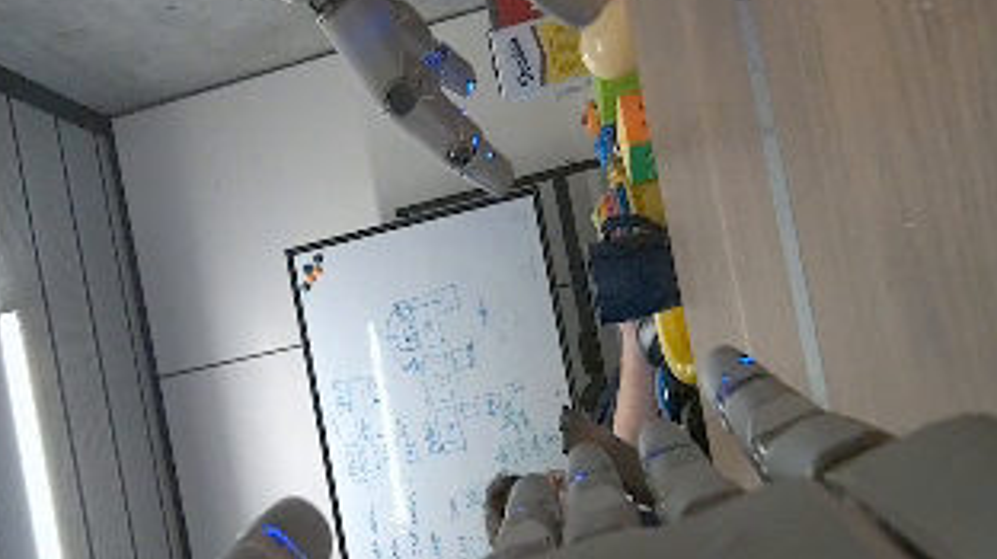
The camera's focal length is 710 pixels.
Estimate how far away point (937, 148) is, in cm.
17.6
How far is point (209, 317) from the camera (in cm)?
241.7
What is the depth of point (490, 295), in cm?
203.3
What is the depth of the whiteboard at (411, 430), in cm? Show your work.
Actual span ~ 71.8 cm
Opposite edges: (324, 447), (563, 403)
Span in pixels = sqrt((563 - 324)**2 + (447 - 403)**2) = 243 px
Distance = focal length * actual span / span in pixels = 710 * 71.8 / 243 = 209.8 cm
